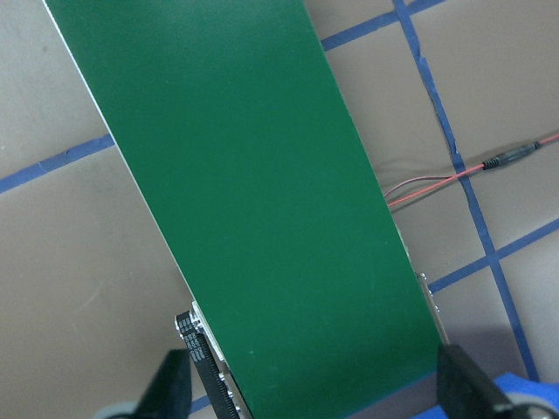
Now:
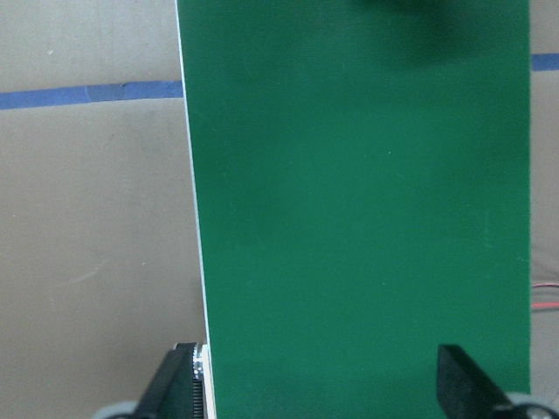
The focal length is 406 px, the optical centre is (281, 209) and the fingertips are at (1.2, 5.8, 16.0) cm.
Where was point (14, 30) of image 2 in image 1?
out of view
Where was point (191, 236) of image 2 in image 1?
[159, 241]
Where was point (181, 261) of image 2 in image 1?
[157, 261]
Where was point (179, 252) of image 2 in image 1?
[154, 255]
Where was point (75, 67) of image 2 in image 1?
[26, 151]
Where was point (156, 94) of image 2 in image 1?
[93, 150]
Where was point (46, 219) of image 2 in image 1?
[46, 268]
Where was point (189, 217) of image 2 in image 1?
[152, 228]
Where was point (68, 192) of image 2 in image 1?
[55, 243]
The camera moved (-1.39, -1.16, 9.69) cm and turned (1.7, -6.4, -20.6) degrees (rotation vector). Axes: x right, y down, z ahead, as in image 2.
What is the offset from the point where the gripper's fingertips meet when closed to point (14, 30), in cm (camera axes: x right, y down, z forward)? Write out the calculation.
In image 1: out of view, so can't triangulate
Depth ≈ 24.3 cm
Right of the camera = (x - centre x) · depth / focal length = (14 - 281) · 24.3 / 406 = -16.0 cm
Down from the camera = (y - centre y) · depth / focal length = (30 - 209) · 24.3 / 406 = -10.7 cm
Offset = (right, down, depth) - fingertips = (-16.0, -10.7, 24.3) - (1.2, 5.8, 16.0) = (-17.2, -16.5, 8.3) cm
Between the fingers? no
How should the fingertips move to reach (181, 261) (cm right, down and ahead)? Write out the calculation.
In image 1: (157, 261)
Lens distortion: small
With the camera's turn undone = (157, 261) rotated by (-1.7, 6.4, 20.6) degrees = (192, 233)
Disparity in y = 233 - 261 = -28 px
Pixels from centre = 233 - 209 = 24 px
Depth = (focal length · move down - pixels from centre · move ahead) / disparity = (406 · (-1.16) - 24 · 9.69) / (-28) = (-470.96 - 232.56) / (-28) = -703.52 / (-28) = 25.1 cm
Right of the camera = (x - centre x) · depth / focal length = (181 - 281) · 25.1 / 406 = -6.2 cm
Down from the camera = (y - centre y) · depth / focal length = (261 - 209) · 25.1 / 406 = 3.2 cm
Offset = (right, down, depth) - fingertips = (-6.2, 3.2, 25.1) - (1.2, 5.8, 16.0) = (-7.4, -2.6, 9.1) cm
Between the fingers? no
